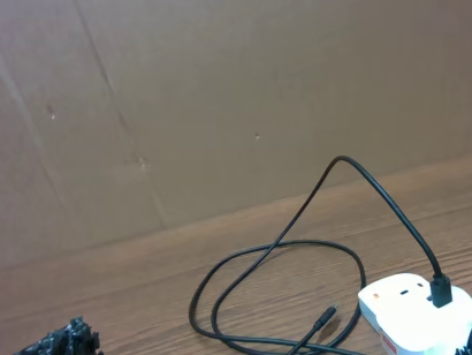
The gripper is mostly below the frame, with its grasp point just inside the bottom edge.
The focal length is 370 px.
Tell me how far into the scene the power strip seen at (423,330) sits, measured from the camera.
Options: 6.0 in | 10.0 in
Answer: 10.0 in
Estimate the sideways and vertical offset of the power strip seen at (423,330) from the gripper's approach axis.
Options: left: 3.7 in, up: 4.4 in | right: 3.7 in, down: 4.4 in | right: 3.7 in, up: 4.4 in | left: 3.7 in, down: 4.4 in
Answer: right: 3.7 in, down: 4.4 in
